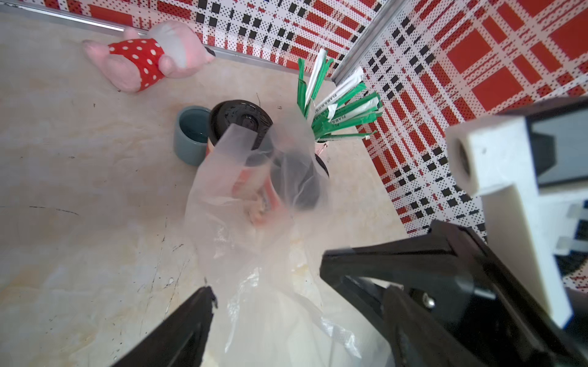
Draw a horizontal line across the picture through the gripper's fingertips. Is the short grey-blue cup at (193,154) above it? Yes.
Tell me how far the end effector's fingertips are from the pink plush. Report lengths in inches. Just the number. 16.8
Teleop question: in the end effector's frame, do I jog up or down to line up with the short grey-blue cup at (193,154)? down
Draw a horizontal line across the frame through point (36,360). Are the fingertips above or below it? Above.
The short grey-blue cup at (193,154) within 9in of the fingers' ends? No.
